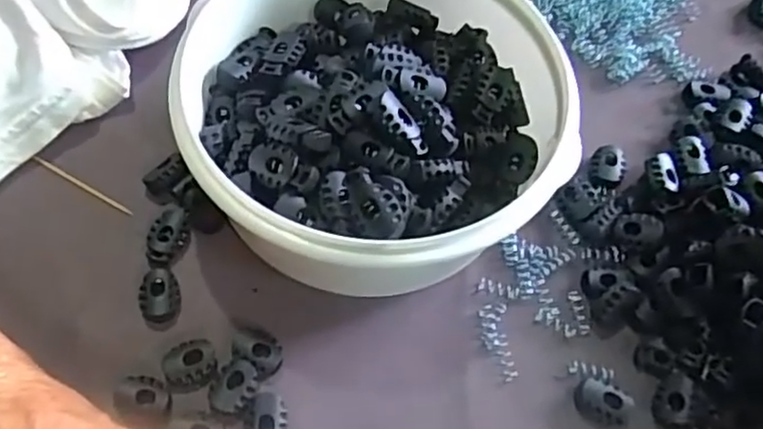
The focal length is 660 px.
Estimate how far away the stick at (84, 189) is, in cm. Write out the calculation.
Endpoints: (34, 157), (133, 215)
Actual span ~ 5.6 cm
Span in the image = sqrt((133 - 34)**2 + (215 - 157)**2) = 115 px
Distance = focal length * actual span / span in the image = 660 * 5.6 / 115 = 32.1 cm
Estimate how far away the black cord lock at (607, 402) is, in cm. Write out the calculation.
Endpoints: (573, 391), (630, 414)
Actual span ~ 2.6 cm
Span in the image = sqrt((630 - 573)**2 + (414 - 391)**2) = 61 px
Distance = focal length * actual span / span in the image = 660 * 2.6 / 61 = 28.1 cm
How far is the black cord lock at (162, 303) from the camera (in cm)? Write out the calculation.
Endpoints: (159, 267), (159, 330)
Actual span ~ 2.7 cm
Span in the image = 330 - 267 = 63 px
Distance = focal length * actual span / span in the image = 660 * 2.7 / 63 = 28.3 cm
